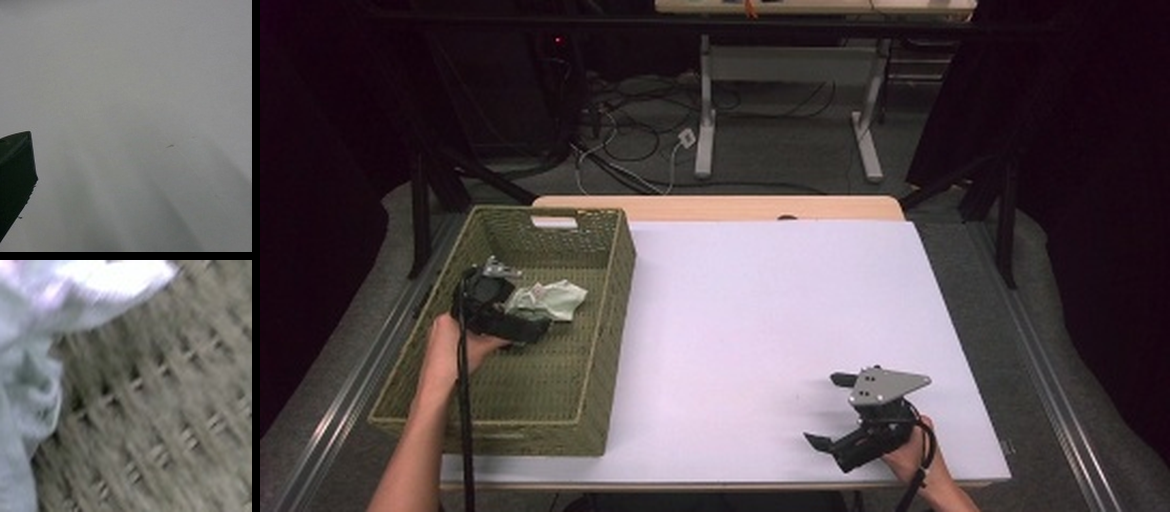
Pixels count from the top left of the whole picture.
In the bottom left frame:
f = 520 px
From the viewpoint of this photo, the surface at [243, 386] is 17.6 cm away.
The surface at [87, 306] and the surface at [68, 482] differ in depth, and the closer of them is the surface at [87, 306].
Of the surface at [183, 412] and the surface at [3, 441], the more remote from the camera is the surface at [183, 412].
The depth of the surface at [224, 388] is 17.5 cm.
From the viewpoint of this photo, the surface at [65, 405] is 16.8 cm away.
